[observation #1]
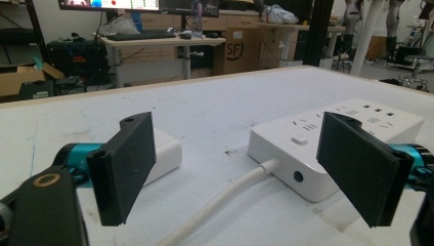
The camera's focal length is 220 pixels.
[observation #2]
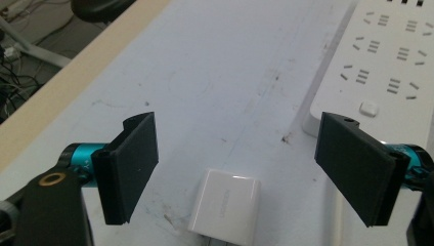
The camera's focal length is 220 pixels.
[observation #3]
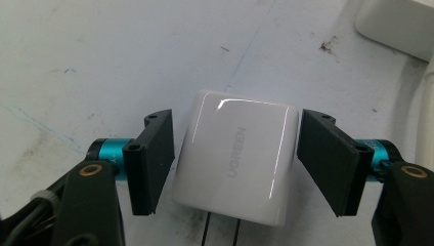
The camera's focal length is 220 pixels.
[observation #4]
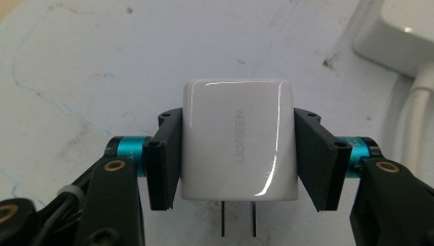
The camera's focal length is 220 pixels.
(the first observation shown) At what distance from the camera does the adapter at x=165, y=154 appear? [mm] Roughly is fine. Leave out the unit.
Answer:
193
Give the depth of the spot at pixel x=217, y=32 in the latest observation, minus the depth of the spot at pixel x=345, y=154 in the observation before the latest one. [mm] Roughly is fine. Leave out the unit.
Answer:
98
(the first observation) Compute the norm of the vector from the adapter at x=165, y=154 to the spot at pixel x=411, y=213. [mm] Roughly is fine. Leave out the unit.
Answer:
203
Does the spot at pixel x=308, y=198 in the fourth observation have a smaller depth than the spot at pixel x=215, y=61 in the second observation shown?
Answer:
Yes
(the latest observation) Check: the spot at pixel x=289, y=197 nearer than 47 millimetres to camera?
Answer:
No
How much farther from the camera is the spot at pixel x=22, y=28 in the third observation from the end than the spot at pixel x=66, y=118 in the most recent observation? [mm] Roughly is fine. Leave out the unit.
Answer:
1446
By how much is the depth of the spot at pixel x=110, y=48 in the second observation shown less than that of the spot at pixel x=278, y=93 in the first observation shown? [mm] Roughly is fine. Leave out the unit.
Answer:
106
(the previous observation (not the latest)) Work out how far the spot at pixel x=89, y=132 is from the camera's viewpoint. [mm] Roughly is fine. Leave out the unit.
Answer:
126
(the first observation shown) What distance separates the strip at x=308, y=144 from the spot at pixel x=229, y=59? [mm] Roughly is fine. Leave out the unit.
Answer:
2546
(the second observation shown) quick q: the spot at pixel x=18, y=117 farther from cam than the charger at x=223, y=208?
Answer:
Yes
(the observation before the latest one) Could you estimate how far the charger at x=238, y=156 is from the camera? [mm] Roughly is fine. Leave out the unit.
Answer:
93
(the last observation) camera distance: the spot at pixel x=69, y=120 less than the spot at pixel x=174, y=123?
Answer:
No
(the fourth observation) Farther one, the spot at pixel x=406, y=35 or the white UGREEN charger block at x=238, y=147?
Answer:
spot at pixel x=406, y=35
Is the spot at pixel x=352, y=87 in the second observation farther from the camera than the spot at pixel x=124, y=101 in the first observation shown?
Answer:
No
